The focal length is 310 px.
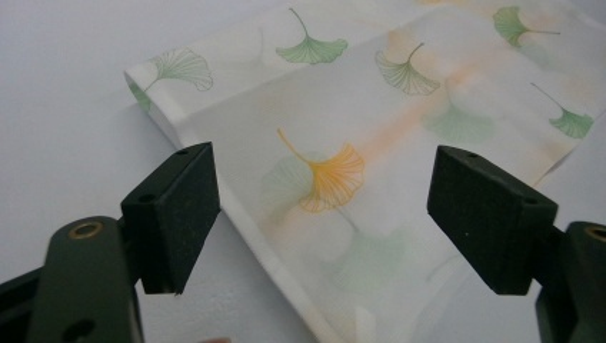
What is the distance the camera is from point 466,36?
302 mm

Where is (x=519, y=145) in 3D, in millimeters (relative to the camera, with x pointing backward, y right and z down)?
(-235, 165, -20)

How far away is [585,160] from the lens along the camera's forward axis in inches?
9.18

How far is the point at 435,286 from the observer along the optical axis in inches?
6.93

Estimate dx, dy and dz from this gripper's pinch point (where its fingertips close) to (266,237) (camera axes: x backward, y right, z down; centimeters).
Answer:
(-7.4, -2.6, 4.3)

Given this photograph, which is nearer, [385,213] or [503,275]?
[503,275]

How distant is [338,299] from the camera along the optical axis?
0.167 metres

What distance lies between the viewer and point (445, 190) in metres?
0.101

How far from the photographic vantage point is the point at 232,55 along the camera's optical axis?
0.255 meters

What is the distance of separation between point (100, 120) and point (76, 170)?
41 millimetres

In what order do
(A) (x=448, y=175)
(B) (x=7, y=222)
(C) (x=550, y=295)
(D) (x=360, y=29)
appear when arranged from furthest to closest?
(D) (x=360, y=29) → (B) (x=7, y=222) → (A) (x=448, y=175) → (C) (x=550, y=295)

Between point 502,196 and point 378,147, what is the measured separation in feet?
0.476

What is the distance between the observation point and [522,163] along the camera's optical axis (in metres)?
0.226

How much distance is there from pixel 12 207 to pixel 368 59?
0.885ft

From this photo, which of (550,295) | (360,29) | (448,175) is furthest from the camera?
(360,29)

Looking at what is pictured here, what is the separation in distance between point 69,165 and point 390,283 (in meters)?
0.209

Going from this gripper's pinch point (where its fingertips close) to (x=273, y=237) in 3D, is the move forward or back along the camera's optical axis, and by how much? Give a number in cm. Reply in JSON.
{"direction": "forward", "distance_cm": 7.4}

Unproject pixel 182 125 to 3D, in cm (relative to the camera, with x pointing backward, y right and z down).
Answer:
(-21.0, -8.2, -3.2)

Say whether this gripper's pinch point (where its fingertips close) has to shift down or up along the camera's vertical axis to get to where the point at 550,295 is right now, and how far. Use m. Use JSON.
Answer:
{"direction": "down", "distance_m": 0.032}

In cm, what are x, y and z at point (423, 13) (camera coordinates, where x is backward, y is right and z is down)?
(-31.5, 12.3, -16.2)

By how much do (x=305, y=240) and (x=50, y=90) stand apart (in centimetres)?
21.4

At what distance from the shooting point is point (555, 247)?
72mm

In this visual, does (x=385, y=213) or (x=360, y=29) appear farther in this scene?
(x=360, y=29)

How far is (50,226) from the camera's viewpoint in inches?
6.81

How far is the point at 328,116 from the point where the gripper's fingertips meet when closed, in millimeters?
131

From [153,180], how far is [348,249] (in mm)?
128

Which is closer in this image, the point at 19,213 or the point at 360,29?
the point at 19,213
